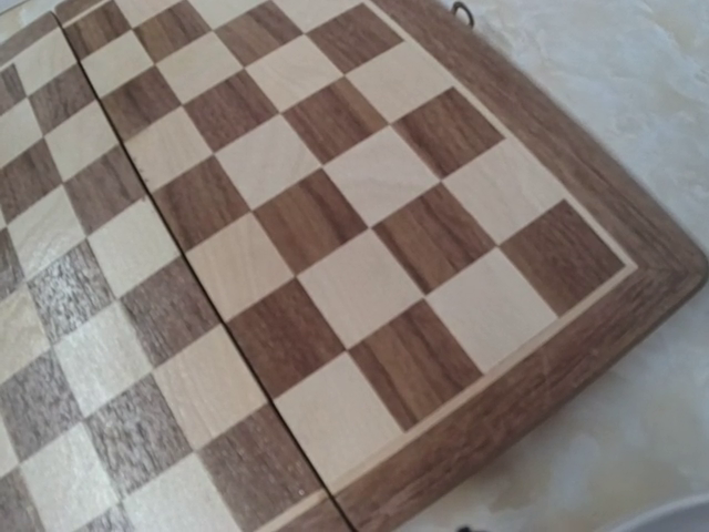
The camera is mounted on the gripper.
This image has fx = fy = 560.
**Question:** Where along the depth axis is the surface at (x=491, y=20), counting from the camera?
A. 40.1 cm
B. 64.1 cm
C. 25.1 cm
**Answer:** C.

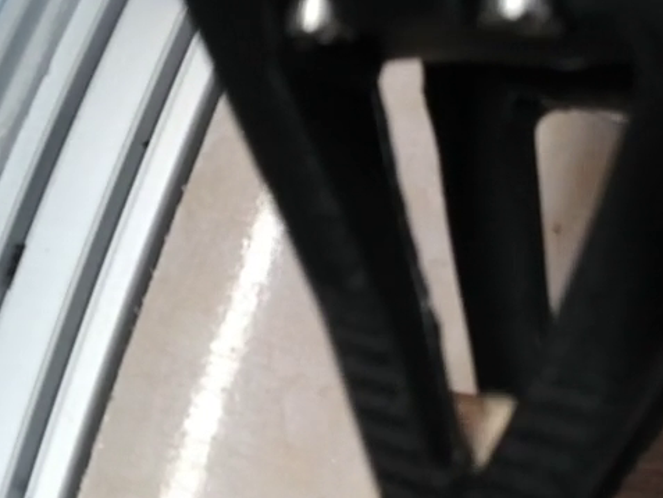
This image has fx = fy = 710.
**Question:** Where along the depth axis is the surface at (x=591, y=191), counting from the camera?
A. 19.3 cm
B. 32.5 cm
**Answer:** A.

